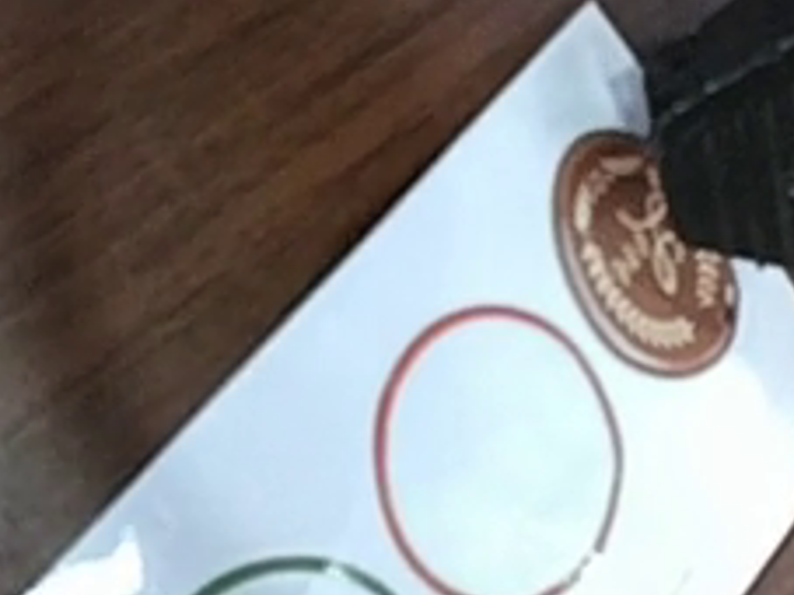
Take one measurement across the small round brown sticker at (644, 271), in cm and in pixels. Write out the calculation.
True span ≈ 3.2 cm
Edge pixels: (564, 159), (709, 361)
Apparent span = √((709 - 564)² + (361 - 159)²) = 249 px
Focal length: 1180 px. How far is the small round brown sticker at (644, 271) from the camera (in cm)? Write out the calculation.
Distance from the camera = focal length · true span / apparent span = 1180 · 3.2 / 249 = 15.2 cm
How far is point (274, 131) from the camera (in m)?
0.119
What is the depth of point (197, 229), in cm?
11.1
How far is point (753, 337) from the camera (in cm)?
15.0
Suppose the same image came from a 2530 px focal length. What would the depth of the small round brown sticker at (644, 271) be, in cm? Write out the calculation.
Distance from the camera = focal length · true span / apparent span = 2530 · 3.2 / 249 = 32.5 cm
